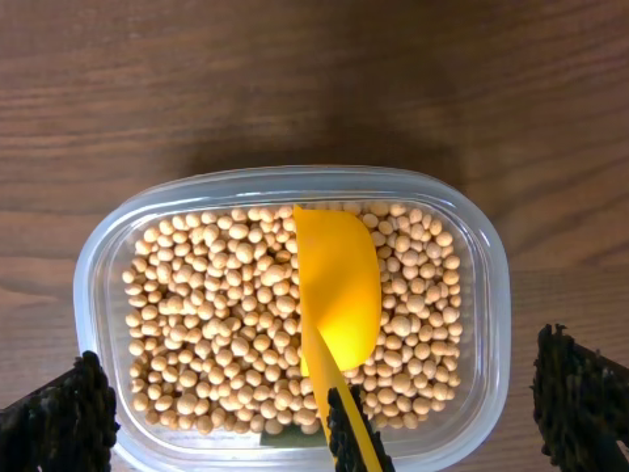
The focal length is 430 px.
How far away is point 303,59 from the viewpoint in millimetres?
212

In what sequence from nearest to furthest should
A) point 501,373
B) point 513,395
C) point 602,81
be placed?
point 501,373
point 602,81
point 513,395

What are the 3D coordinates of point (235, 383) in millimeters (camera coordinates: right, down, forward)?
(-33, 61, 175)

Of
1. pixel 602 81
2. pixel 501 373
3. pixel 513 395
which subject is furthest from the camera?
pixel 513 395

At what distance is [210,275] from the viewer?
0.171 metres

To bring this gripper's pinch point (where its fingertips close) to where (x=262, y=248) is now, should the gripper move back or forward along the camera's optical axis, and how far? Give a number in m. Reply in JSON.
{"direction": "forward", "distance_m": 0.075}

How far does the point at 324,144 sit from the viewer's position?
21.7 cm

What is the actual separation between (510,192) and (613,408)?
16.7 centimetres

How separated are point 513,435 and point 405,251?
147mm

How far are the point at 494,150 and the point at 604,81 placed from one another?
6.3 centimetres

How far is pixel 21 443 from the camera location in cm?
6.5

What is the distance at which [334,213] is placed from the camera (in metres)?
0.158

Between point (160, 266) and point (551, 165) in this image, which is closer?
point (160, 266)

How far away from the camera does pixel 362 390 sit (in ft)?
0.574

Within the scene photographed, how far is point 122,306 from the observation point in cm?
16.8

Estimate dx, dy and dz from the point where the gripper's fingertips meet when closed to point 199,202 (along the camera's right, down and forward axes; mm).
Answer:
(-40, -46, 59)

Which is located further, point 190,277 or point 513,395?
point 513,395

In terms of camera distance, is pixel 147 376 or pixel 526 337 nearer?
pixel 147 376

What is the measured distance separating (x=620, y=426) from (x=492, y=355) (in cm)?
9.5

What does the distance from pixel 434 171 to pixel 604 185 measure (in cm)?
8.9

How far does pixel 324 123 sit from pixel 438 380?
0.132 meters

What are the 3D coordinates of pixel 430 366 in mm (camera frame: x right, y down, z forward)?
(47, 53, 173)

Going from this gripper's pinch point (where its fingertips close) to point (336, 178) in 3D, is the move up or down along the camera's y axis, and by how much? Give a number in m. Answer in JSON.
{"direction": "up", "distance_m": 0.055}

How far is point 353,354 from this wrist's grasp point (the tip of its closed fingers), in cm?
5.6

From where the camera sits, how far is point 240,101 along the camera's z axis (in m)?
0.215

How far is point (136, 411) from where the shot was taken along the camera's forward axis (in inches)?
6.67

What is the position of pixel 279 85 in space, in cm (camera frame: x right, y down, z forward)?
(-1.8, -7.6, 21.4)
